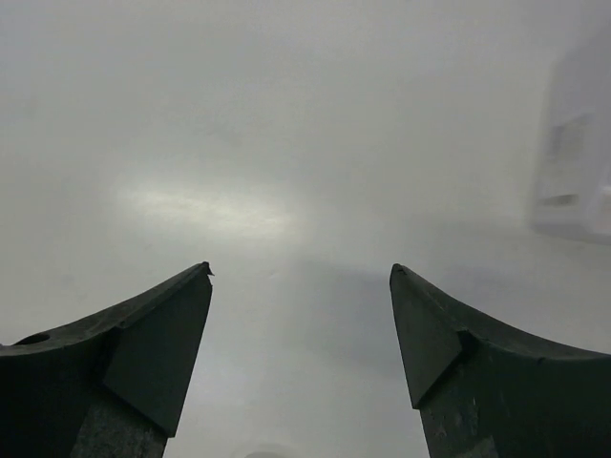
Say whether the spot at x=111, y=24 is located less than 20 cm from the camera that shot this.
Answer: nope
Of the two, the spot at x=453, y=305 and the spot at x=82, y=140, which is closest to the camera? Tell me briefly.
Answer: That would be the spot at x=453, y=305.
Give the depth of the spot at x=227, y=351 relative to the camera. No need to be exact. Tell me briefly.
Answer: It's roughly 31 cm from the lens.
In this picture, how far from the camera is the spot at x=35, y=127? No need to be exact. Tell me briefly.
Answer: I'd say 32 cm.
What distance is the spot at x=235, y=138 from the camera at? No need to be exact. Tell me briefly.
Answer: The depth is 31 cm.
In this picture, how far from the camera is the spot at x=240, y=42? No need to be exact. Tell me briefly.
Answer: Depth: 31 cm.
